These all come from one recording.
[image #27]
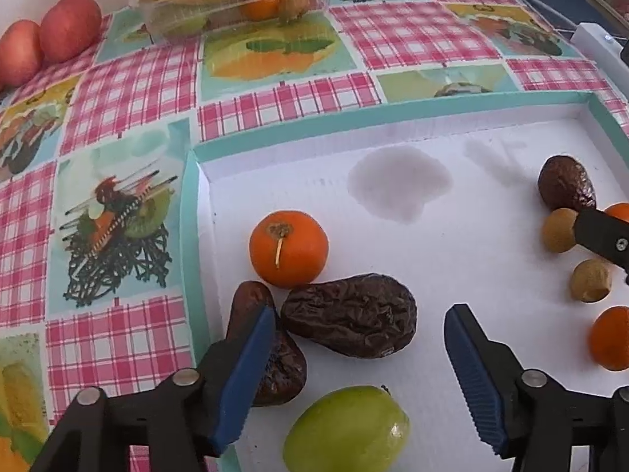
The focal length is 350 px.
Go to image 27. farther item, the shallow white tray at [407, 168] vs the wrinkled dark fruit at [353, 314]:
the shallow white tray
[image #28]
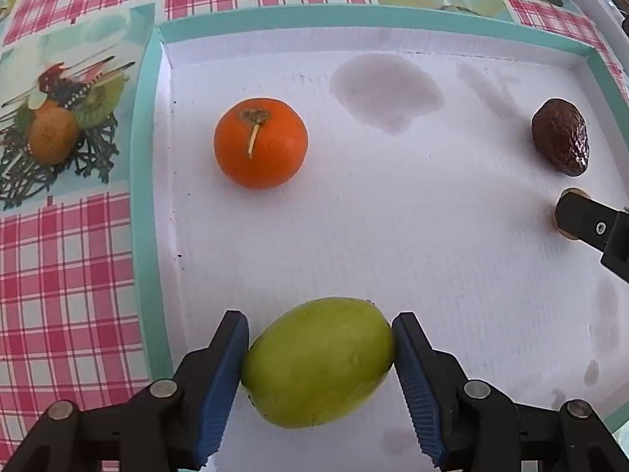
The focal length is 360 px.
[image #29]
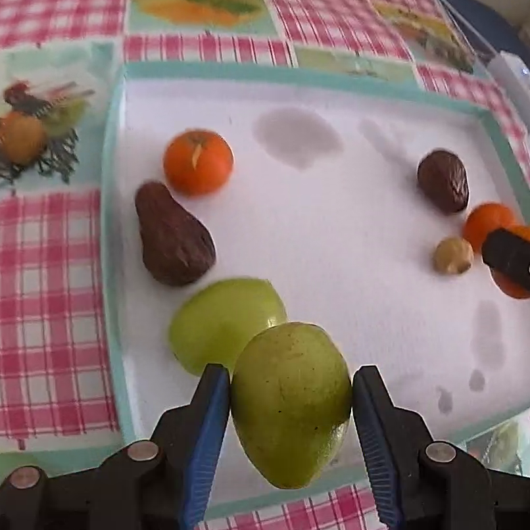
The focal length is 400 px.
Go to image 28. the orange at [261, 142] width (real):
3.6 centimeters
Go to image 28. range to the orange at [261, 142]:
12.2 centimeters
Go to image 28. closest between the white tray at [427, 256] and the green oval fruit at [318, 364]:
the green oval fruit
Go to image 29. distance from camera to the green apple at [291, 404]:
10.4 centimeters
